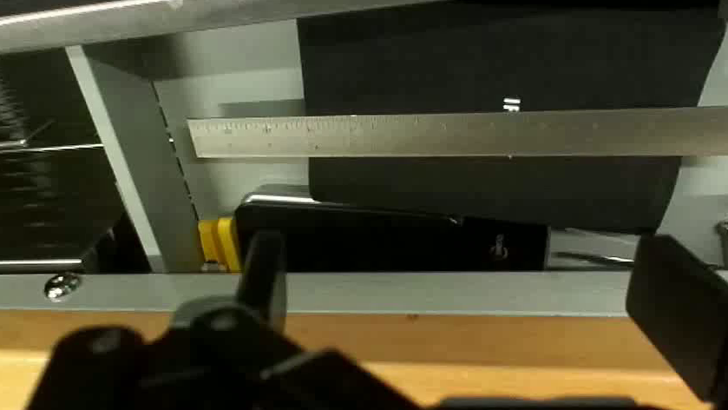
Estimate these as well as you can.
The depth at the surface at (283, 146) is 38.4 cm.
The depth at the surface at (616, 104) is 32.7 cm.
The depth at the surface at (196, 5) is 30.6 cm.
The depth at the surface at (169, 75) is 39.2 cm.
The depth at the surface at (418, 142) is 36.2 cm.
